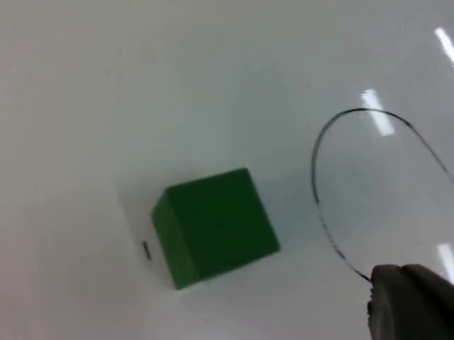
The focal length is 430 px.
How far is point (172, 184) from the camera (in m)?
0.28
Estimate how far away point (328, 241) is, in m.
0.30
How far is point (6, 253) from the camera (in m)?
0.23
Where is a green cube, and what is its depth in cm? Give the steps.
Location: (212, 227)
Edge pixels: (195, 180), (229, 270)
Apparent size = sqrt((229 - 195)^2 + (270 - 180)^2) = 96 px
Physical size ≈ 4.9 cm
Depth = focal length * physical size / apparent size = 430 * 4.9 / 96 = 21.9 cm
